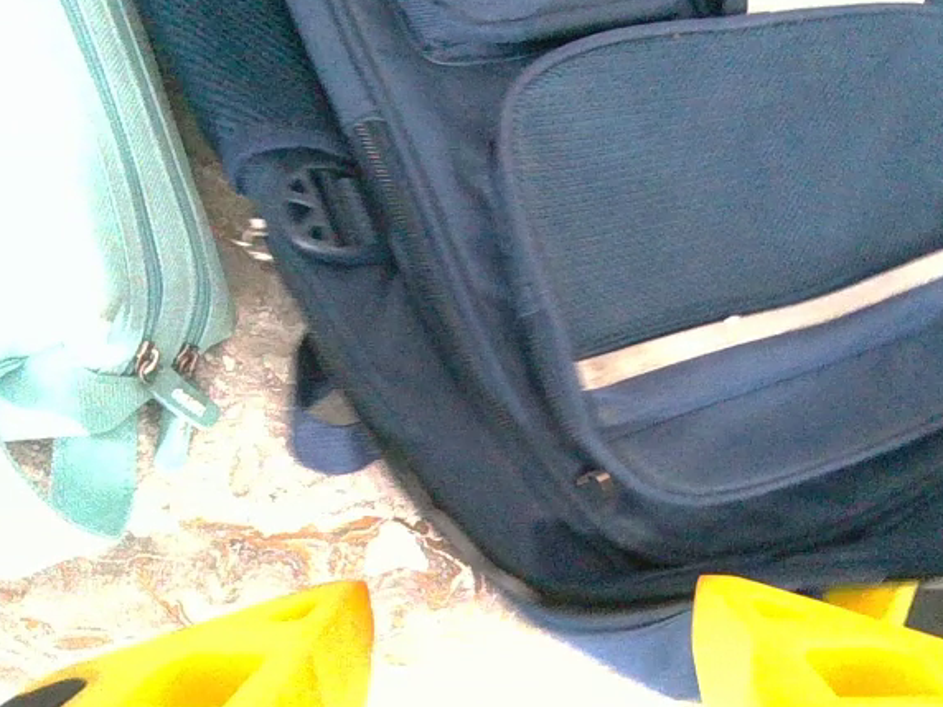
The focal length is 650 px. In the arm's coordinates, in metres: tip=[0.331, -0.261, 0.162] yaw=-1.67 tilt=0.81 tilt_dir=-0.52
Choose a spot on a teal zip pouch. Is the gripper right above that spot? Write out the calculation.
Teal zip pouch: at (84, 256)
Going straight down, the gripper lands at: (404, 587)
Offset right in the image: about -0.084 m
Offset up in the image: about 0.079 m
Image right, in the arm's axes = (cos(yaw), sin(yaw)) = (cos(-1.67), sin(-1.67)) = (-0.099, -0.995)
Image up, in the arm's axes = (-sin(yaw), cos(yaw)) = (0.995, -0.099)
Move = offset right * image right + offset up * image up = -0.084 * (-0.099, -0.995) + 0.079 * (0.995, -0.099) = (0.087, 0.076) m
New position = tip + move = (0.331, -0.261) + (0.087, 0.076) = (0.418, -0.185) m
Distance to move = sqrt(0.087^2 + 0.076^2) = 0.116 m
Lined up (within 0.02 m)? 0.116 >= 0.02, so no
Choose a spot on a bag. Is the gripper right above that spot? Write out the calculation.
Bag: at (727, 272)
Going straight down, the gripper lands at: (404, 587)
Offset right in the image: about 0.107 m
Offset up in the image: about 0.103 m
Image right, in the arm's axes = (cos(yaw), sin(yaw)) = (cos(-1.67), sin(-1.67)) = (-0.099, -0.995)
Image up, in the arm's axes = (-sin(yaw), cos(yaw)) = (0.995, -0.099)
Move = offset right * image right + offset up * image up = 0.107 * (-0.099, -0.995) + 0.103 * (0.995, -0.099) = (0.092, -0.117) m
New position = tip + move = (0.331, -0.261) + (0.092, -0.117) = (0.423, -0.378) m
Distance to move = sqrt(0.092^2 + (-0.117)^2) = 0.149 m
Lined up (within 0.02 m)? 0.149 >= 0.02, so no
